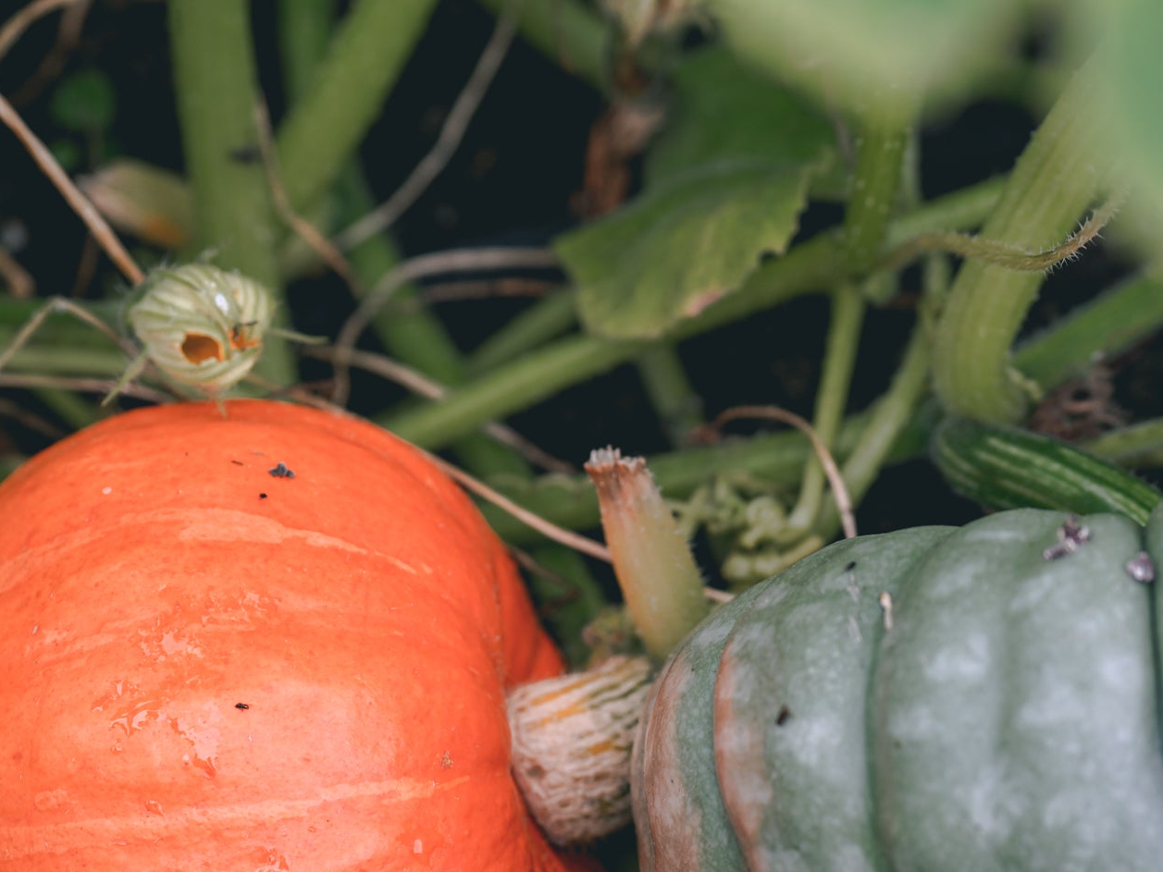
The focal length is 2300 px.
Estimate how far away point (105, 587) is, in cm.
53.2
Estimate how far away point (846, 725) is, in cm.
49.4
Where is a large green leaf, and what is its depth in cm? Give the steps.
Position in the image: (699, 200)
Edges: (596, 333), (785, 89)
Apparent size = sqrt((785 - 596)^2 + (333 - 89)^2) = 309 px
Physical size: about 8.8 cm
Depth = focal length * physical size / apparent size = 2300 * 8.8 / 309 = 65.5 cm
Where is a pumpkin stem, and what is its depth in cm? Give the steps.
Position in the image: (646, 551)
Edges: (609, 448), (679, 644)
Apparent size = sqrt((679 - 609)^2 + (644 - 448)^2) = 208 px
Physical size: about 5.2 cm
Depth = focal length * physical size / apparent size = 2300 * 5.2 / 208 = 57.5 cm
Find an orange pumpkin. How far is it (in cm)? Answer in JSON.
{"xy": [215, 816], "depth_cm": 51.6}
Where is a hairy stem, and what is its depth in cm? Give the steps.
Position in the image: (1010, 290)
Edges: (955, 412), (1088, 79)
Apparent size = sqrt((1088 - 955)^2 + (412 - 79)^2) = 359 px
Physical size: about 8.9 cm
Depth = focal length * physical size / apparent size = 2300 * 8.9 / 359 = 57.0 cm
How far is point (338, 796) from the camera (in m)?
0.521
